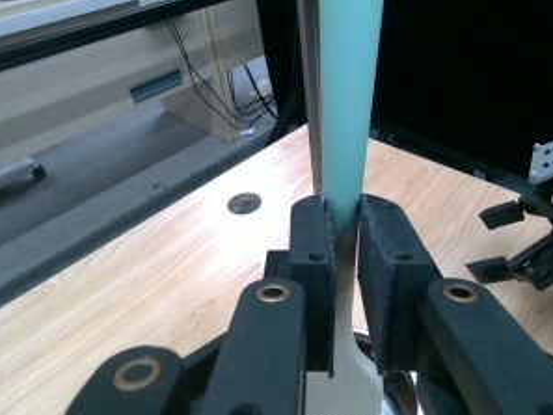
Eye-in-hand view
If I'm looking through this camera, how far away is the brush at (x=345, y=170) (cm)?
That's 9.4 centimetres.

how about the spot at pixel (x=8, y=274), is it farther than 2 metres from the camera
no

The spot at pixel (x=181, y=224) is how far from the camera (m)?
I'd say 0.567 metres.

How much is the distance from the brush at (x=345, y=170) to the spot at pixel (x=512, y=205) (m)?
Somewhere around 0.383 metres.

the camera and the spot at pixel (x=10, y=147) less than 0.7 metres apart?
no

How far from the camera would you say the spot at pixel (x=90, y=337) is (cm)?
Around 44.4 centimetres.

